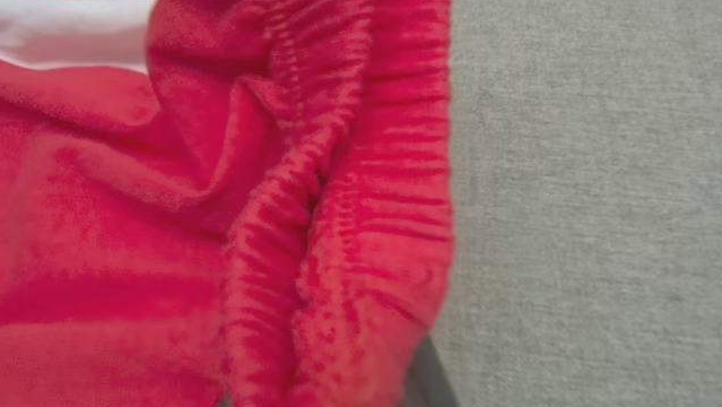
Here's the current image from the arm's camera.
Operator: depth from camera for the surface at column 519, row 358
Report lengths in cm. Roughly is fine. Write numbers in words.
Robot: Twelve centimetres.
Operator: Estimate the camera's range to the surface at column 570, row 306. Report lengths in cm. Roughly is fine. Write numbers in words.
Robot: Twelve centimetres.
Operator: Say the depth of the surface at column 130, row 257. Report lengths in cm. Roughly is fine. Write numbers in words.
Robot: Twelve centimetres.
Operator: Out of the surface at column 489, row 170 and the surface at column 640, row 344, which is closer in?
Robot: The surface at column 640, row 344.
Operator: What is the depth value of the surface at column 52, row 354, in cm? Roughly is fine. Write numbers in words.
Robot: Eleven centimetres.
